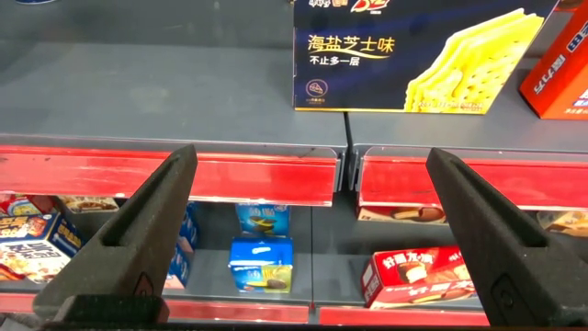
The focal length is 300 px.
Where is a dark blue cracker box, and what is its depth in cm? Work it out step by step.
Position in the image: (414, 55)
Edges: (293, 57), (521, 57)
Size in the image = 521 - 293 = 228 px
Actual size ~ 15.9 cm
Distance from the camera = focal length * actual size / size in the image = 300 * 15.9 / 228 = 20.9 cm
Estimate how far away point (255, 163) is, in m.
0.225
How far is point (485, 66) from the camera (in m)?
0.215
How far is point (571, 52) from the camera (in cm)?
22.0
